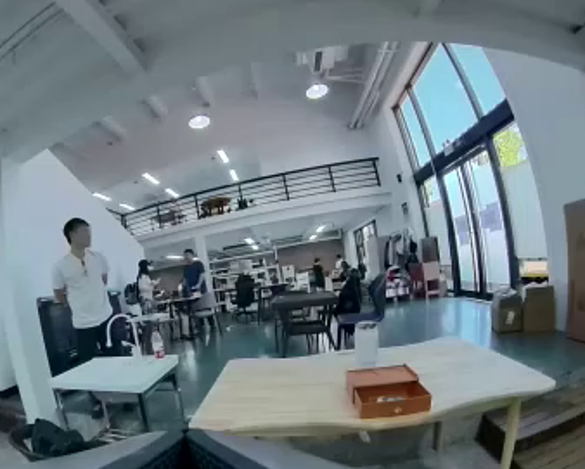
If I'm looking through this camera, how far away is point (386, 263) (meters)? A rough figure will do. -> Depth: 6.48 m.
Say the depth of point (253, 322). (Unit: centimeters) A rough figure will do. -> I'd say 496 cm.
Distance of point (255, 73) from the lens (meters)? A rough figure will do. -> 6.20 m from the camera.
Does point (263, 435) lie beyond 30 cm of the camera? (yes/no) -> yes
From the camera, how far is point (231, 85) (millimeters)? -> The camera is 6600 mm from point (231, 85).
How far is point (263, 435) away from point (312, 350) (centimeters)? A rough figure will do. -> It's about 231 cm.
